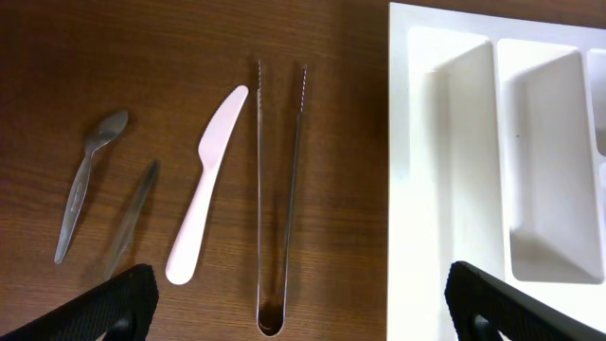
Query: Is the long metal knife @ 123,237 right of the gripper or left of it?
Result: left
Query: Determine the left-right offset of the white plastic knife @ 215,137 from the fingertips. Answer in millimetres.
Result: left 75 mm
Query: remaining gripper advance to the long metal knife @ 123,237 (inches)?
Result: 4.9 in
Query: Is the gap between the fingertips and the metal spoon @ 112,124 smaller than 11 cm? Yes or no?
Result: no
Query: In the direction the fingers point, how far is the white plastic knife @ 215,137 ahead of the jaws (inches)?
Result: 7.0 in
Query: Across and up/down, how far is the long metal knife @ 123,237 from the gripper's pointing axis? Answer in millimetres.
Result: left 142 mm; down 81 mm
